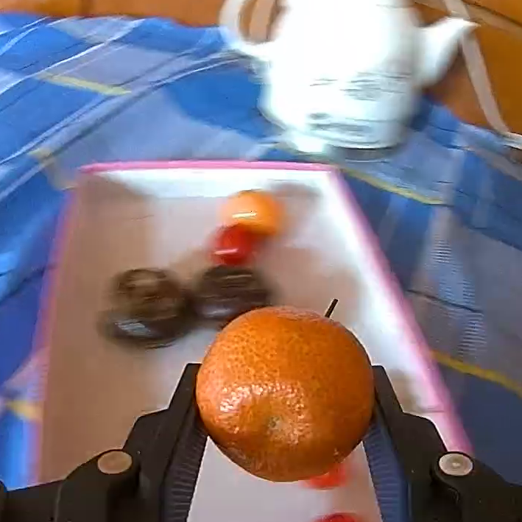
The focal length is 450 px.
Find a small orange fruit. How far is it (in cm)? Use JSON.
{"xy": [254, 210], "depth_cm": 29.2}
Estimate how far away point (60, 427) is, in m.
0.18
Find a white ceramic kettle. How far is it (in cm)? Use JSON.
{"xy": [346, 54], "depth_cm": 35.7}
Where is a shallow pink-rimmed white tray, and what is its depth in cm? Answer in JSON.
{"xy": [338, 266], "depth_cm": 30.3}
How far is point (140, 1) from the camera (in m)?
0.62
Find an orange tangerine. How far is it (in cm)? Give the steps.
Position in the image: (284, 393)
Edge pixels: (197, 375), (372, 415)
Size in the image = sqrt((372 - 197)**2 + (415 - 375)**2) = 180 px
True size ~ 4.1 cm
Depth = focal length * true size / size in the image = 450 * 4.1 / 180 = 10.2 cm
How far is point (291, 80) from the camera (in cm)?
39.0
